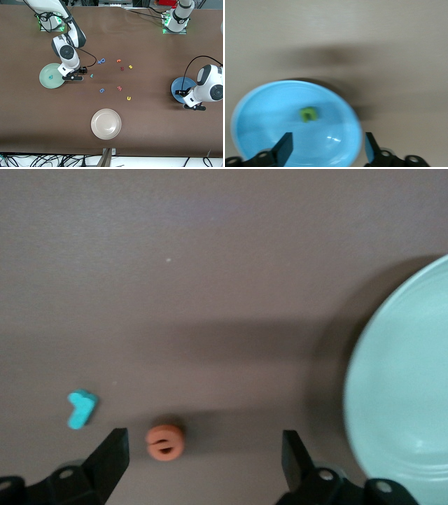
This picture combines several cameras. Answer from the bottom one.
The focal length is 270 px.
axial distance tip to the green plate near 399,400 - 44 millimeters
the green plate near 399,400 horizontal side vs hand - Right
